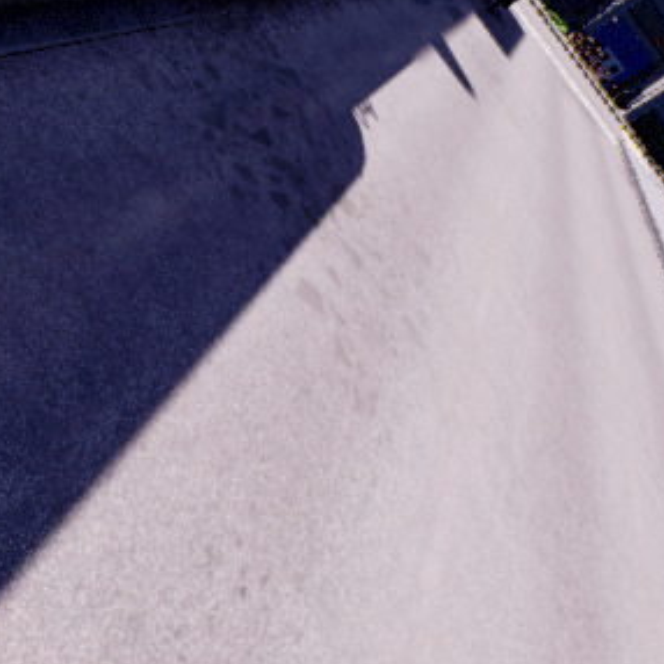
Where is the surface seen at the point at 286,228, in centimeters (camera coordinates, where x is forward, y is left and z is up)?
(738, 48, 106)

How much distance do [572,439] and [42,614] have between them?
29.4 ft

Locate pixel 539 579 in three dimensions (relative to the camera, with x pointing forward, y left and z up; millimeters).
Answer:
(8183, -1971, -2352)

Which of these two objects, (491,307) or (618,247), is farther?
(618,247)

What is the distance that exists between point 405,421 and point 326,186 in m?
2.91

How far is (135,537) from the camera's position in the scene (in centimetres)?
420

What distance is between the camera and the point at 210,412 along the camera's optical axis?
17.0 ft

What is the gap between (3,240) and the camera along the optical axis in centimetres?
429

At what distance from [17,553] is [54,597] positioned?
0.28m

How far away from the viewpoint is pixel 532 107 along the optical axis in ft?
89.4

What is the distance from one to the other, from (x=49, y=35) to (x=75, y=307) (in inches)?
98.2

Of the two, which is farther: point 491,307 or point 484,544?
point 491,307

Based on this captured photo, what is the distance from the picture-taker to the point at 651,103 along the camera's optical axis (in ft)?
230

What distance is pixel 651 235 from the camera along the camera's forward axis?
3494cm

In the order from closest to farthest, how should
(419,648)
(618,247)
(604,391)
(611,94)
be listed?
(419,648)
(604,391)
(618,247)
(611,94)

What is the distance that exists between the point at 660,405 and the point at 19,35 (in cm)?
1562

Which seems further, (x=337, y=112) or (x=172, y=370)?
(x=337, y=112)

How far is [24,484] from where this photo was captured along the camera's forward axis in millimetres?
3754

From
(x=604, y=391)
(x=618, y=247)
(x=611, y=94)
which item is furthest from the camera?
(x=611, y=94)

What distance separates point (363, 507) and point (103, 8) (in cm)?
492

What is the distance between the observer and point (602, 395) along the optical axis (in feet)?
45.4

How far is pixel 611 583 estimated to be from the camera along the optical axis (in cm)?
972

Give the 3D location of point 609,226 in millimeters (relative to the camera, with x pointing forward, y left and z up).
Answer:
(26143, -9102, 3747)
